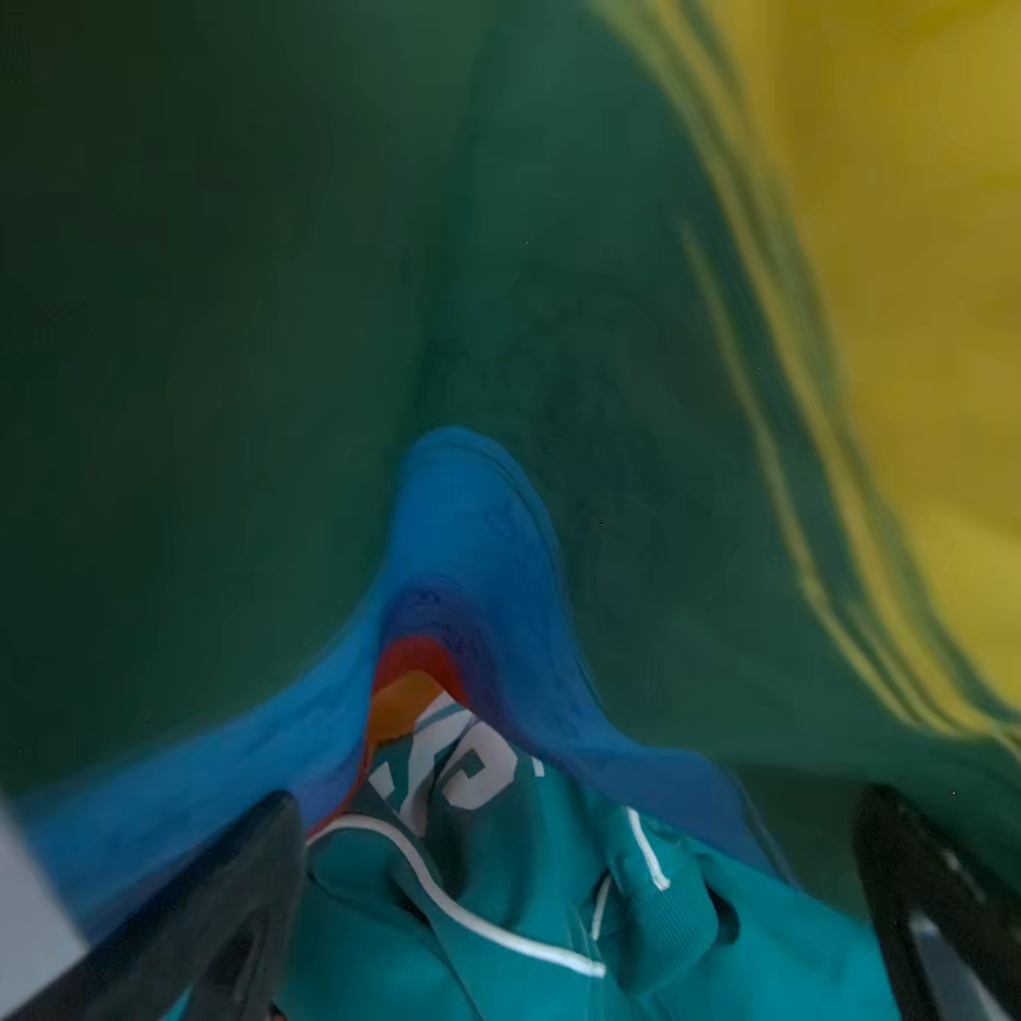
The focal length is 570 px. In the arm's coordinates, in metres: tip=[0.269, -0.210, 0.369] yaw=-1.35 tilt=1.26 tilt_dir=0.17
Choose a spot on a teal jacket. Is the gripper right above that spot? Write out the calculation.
Teal jacket: pixel (499, 895)
Where the gripper would land: (517, 976)
Offset right in the image ≈ -0.008 m
Offset up in the image ≈ 0.022 m
Image right, in the arm's axes = (cos(yaw), sin(yaw)) = (cos(-1.35), sin(-1.35)) = (0.219, -0.976)
Image up, in the arm's axes = (-sin(yaw), cos(yaw)) = (0.976, 0.219)
Move = offset right * image right + offset up * image up = -0.008 * (0.219, -0.976) + 0.022 * (0.976, 0.219) = (0.020, 0.013) m
New position = tip + move = (0.269, -0.210) + (0.020, 0.013) = (0.289, -0.197) m
Distance to move = sqrt(0.020^2 + 0.013^2) = 0.024 m
Lined up (within 0.02 m)? 0.024 >= 0.02, so no
